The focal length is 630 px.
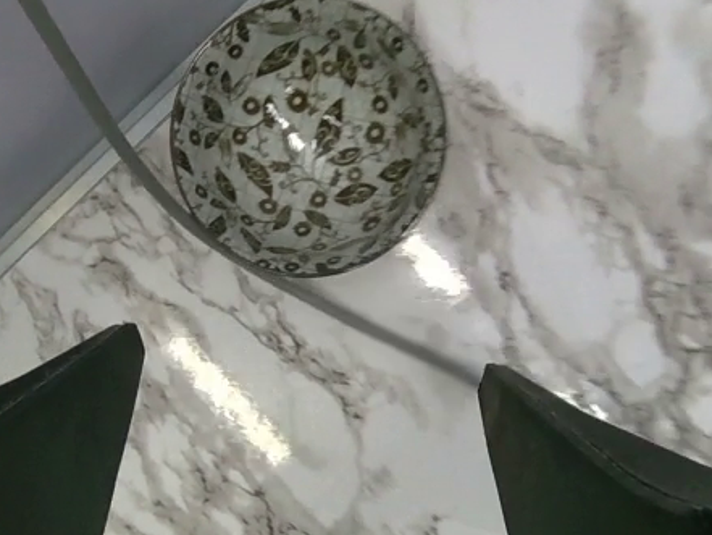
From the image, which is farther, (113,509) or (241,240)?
(113,509)

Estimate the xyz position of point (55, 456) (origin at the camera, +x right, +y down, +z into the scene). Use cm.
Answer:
(-5.3, 3.3, 10.6)

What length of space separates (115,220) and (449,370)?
0.191 meters

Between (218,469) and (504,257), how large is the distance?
0.183 metres

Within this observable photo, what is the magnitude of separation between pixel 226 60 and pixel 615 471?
0.246 metres

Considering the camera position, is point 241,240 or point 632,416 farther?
point 632,416

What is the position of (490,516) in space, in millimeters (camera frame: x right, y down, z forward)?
(68, 126, 317)

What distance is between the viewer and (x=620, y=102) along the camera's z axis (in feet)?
1.042

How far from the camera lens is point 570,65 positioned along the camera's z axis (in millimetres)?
319

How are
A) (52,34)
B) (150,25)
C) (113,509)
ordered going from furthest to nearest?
(113,509), (150,25), (52,34)

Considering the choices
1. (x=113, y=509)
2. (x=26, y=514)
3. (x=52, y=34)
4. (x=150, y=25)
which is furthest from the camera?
(x=113, y=509)

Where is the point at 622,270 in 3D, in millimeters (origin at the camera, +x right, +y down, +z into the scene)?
(131, 2, 316)

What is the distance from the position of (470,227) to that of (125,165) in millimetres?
182

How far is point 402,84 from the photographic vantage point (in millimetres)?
283

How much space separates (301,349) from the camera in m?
0.323

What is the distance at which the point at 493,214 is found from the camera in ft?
1.049

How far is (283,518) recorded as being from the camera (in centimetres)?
32.2

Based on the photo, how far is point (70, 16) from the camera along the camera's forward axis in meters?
0.265

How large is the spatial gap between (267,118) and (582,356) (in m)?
0.194

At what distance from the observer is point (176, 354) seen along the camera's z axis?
326 mm

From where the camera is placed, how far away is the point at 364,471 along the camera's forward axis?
0.320 metres

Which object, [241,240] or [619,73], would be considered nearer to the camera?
[241,240]
